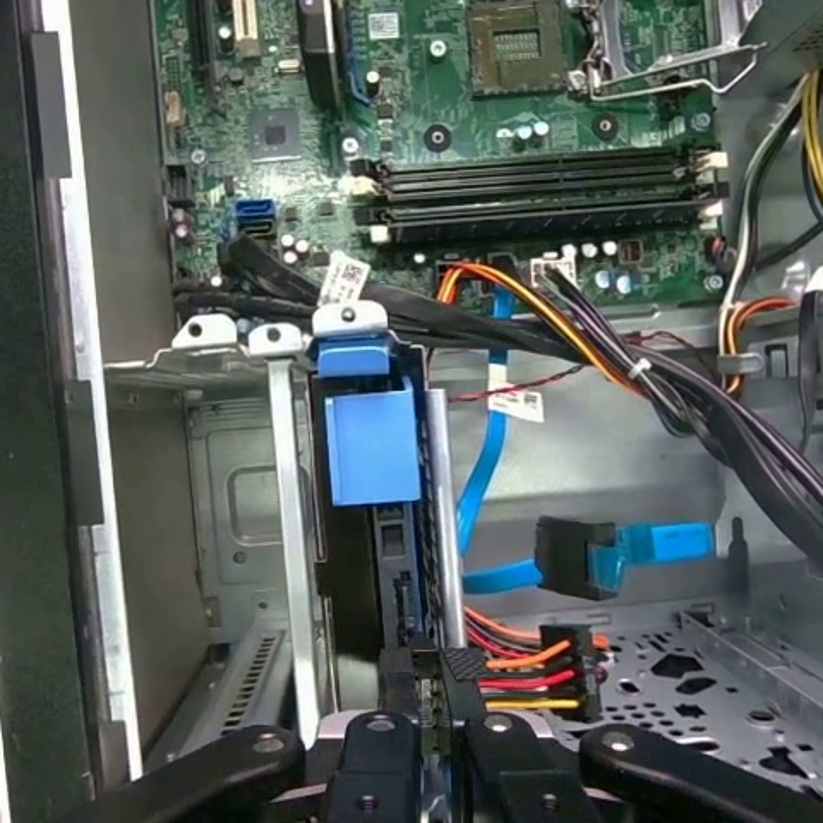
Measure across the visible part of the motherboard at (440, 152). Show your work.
Physical size ~ 23.9 cm
Edge pixels: (163, 152), (717, 152)
Size in pixels = 717 - 163 = 554 px
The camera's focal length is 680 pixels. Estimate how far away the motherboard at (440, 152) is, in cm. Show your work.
Depth = focal length * physical size / size in pixels = 680 * 23.9 / 554 = 29.3 cm
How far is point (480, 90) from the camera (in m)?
0.297
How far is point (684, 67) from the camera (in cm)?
29.4
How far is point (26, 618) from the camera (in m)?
0.143
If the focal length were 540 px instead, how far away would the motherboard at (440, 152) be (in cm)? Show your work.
Depth = focal length * physical size / size in pixels = 540 * 23.9 / 554 = 23.3 cm
